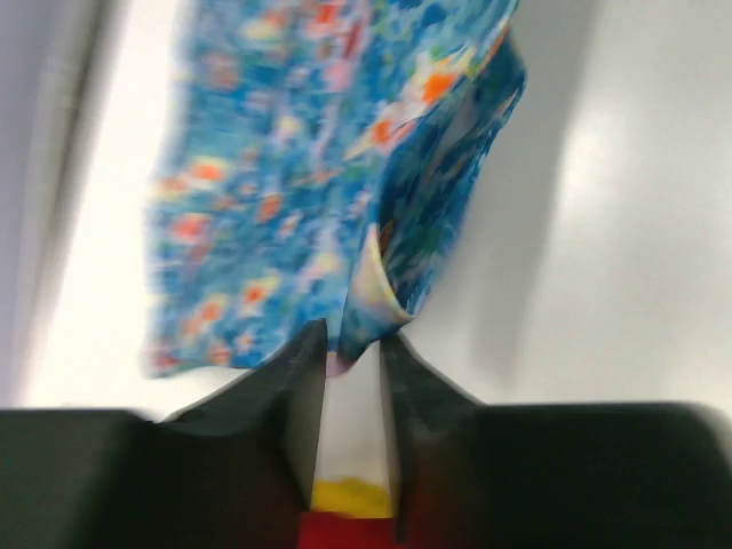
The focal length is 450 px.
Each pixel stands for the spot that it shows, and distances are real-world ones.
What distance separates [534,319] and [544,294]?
16mm

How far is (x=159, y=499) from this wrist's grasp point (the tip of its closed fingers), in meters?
0.107

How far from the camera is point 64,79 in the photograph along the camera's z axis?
47.9 centimetres

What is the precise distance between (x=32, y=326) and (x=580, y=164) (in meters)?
0.534

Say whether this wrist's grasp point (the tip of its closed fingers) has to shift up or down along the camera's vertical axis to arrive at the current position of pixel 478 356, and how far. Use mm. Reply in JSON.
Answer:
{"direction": "down", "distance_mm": 30}

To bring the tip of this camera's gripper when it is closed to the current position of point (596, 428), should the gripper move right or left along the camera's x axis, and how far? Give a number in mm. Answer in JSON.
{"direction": "right", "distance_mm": 23}

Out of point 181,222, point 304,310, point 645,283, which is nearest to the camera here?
point 645,283

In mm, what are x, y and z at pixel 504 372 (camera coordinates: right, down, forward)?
(81, 55, 267)

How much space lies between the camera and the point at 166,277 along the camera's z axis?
14.97 inches

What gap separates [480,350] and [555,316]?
48mm

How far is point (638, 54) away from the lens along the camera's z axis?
24.9 cm

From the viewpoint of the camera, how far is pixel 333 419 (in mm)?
311

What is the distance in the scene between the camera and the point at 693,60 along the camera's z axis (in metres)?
0.238

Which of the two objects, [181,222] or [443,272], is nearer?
[443,272]

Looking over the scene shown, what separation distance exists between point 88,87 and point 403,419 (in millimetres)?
525

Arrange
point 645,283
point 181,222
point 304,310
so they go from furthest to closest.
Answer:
point 181,222
point 304,310
point 645,283

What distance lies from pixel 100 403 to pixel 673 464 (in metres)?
0.482

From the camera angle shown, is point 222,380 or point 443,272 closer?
point 443,272

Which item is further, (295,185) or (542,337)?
(295,185)

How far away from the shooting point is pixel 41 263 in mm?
466

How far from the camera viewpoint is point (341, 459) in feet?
1.005

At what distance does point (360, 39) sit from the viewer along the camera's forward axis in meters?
0.308

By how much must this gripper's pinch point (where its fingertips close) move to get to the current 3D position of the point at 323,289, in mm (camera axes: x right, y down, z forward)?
(-25, -10, 149)

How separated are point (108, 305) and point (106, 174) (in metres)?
0.128

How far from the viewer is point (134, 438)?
0.127ft

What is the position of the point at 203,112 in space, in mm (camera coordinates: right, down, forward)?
(-139, -141, 372)

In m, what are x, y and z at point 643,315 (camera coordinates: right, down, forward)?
(0.148, 0.018, 0.240)
